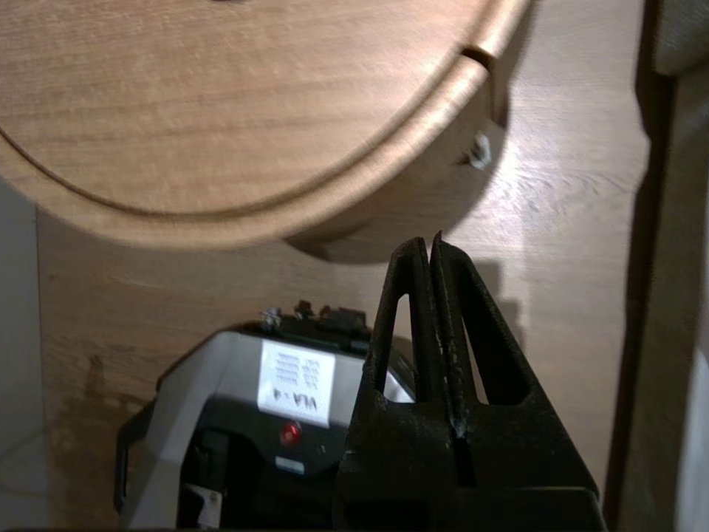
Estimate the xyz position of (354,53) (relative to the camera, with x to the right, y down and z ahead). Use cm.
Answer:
(0.0, -10.9, 24.4)

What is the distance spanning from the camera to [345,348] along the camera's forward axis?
0.65 m

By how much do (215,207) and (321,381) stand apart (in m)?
0.41

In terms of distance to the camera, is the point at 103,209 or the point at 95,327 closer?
the point at 103,209

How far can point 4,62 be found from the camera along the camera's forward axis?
316 mm

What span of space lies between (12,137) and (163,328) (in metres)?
0.74

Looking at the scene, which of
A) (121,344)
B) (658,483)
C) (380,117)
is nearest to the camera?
(380,117)

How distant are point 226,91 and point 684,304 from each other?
0.51m

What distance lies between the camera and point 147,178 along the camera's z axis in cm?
29.0

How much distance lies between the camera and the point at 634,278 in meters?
0.75

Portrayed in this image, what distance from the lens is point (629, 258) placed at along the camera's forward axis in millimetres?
748

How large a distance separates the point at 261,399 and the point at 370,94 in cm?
52.6

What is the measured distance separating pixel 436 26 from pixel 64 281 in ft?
3.56

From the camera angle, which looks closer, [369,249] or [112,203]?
[112,203]

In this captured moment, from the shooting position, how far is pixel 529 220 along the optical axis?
31.04 inches

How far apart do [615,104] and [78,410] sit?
1227 mm

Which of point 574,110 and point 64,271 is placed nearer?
point 574,110

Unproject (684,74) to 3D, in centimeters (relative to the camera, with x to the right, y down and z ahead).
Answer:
(42.3, -24.5, 58.8)

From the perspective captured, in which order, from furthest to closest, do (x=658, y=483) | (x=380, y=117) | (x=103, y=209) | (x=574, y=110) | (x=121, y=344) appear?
(x=121, y=344) → (x=574, y=110) → (x=658, y=483) → (x=103, y=209) → (x=380, y=117)

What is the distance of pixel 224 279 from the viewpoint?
37.83 inches

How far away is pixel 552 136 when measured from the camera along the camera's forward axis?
770 mm

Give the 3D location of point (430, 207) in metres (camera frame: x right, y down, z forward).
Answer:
(0.134, -0.103, 0.834)

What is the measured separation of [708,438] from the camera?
418 mm
